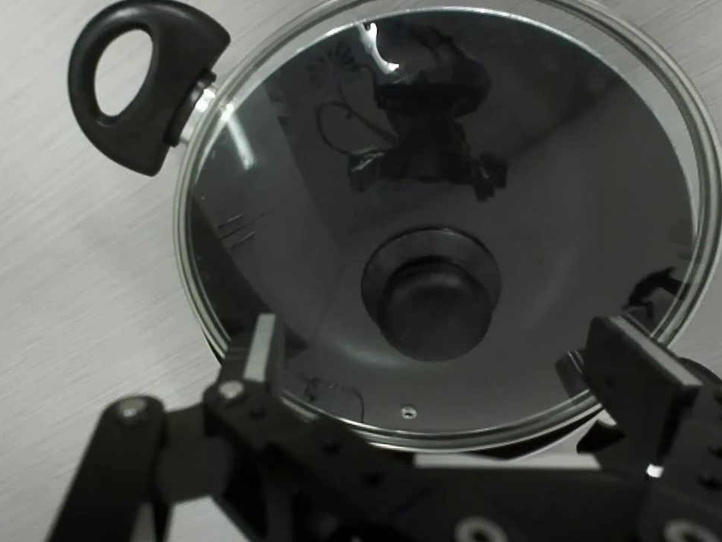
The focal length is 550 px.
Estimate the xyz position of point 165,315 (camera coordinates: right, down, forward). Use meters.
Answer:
(-0.146, 0.033, 0.404)

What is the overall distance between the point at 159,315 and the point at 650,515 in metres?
0.377

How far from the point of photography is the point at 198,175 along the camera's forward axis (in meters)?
0.255

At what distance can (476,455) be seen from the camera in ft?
1.022

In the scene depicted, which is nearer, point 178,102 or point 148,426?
point 148,426

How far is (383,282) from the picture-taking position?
0.752 feet

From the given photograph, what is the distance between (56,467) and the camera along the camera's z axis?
1.533 ft

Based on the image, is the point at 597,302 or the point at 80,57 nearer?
the point at 80,57

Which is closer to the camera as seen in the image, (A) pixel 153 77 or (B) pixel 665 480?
(B) pixel 665 480

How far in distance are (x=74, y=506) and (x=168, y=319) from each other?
33.7 centimetres

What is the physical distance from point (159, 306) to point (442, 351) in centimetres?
25.3

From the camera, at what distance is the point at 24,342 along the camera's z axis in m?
0.419

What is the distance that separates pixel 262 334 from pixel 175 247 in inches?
5.58

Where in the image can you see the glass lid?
[448, 207]

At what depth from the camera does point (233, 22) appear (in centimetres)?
32.7

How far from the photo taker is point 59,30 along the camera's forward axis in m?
0.330

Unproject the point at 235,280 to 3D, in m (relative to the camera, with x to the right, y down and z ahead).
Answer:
(-0.075, 0.006, 0.326)

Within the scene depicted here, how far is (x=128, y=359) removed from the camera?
421 mm
